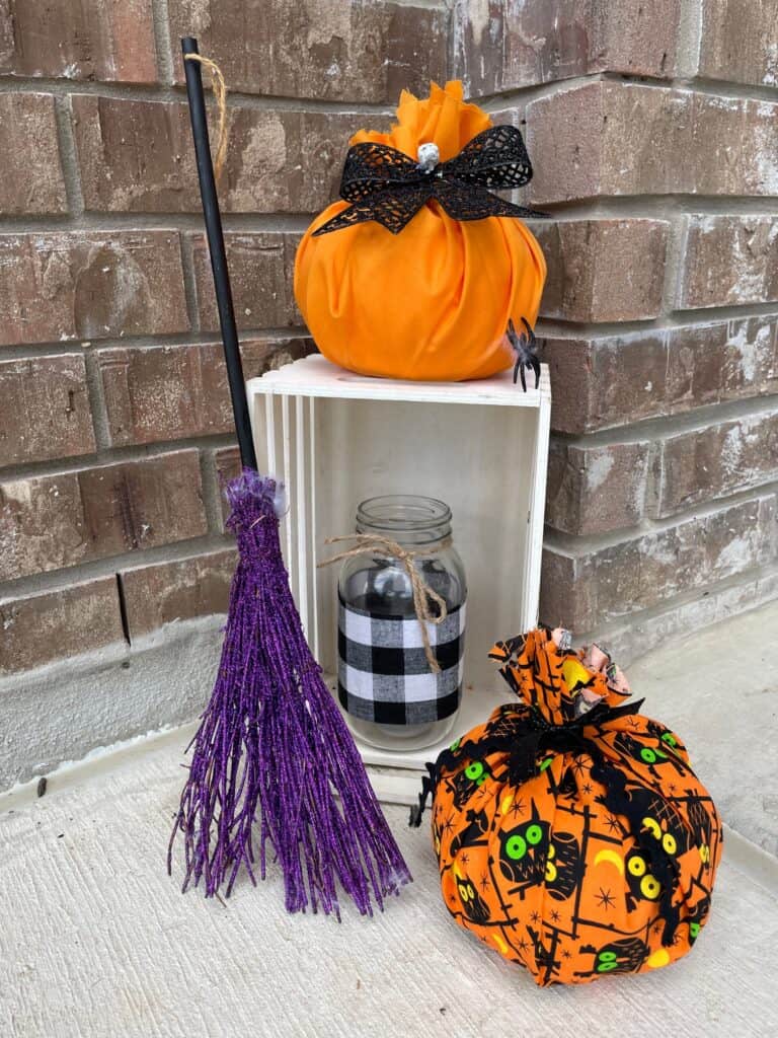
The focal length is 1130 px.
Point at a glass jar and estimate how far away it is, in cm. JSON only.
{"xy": [394, 627], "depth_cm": 80.0}
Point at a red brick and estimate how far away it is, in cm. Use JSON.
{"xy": [169, 172], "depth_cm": 79.9}
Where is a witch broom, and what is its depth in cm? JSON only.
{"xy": [274, 691], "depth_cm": 71.7}
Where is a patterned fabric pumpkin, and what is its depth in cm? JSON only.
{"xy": [573, 822], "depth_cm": 65.0}
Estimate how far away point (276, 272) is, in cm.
85.6
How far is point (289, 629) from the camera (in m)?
0.715
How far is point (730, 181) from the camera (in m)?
0.879
